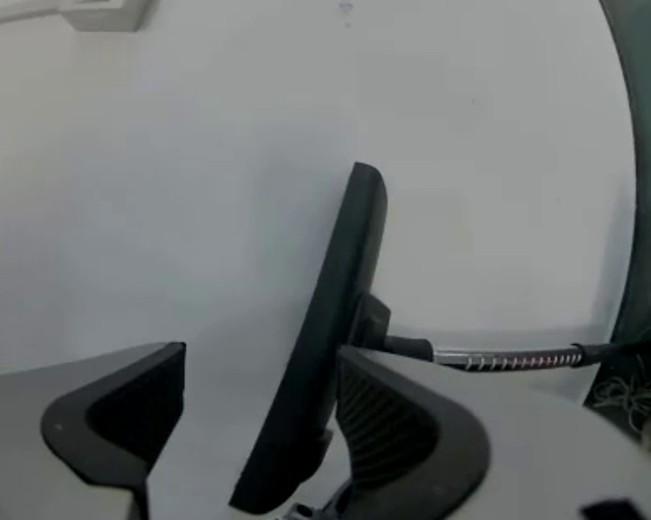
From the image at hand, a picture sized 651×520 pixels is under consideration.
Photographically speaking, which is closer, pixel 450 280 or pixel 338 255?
pixel 338 255

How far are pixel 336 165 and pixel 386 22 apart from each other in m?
0.195

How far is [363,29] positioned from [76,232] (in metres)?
0.385

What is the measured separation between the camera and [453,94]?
0.269 meters

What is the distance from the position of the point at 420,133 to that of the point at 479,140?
93 mm

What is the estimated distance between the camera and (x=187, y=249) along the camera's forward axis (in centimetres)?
21.5

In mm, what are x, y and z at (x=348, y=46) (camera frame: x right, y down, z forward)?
(36, -227, 222)

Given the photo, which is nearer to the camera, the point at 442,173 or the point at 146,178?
the point at 146,178

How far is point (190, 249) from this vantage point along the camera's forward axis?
216mm

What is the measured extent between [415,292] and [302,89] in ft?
0.816

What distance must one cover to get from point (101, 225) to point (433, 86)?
398 mm

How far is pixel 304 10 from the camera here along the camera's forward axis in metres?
0.201

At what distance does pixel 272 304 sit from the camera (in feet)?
0.822

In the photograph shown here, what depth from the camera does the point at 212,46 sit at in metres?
0.182

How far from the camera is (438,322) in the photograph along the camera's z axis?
12.39 inches

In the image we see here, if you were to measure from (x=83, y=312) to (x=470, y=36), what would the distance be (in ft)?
1.964

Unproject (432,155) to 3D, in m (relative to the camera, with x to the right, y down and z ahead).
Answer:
(0.124, -0.113, 0.272)

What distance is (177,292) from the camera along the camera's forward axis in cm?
22.0

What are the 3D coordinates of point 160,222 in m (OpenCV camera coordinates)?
(-0.154, -0.033, 0.203)

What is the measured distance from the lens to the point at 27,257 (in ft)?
0.521
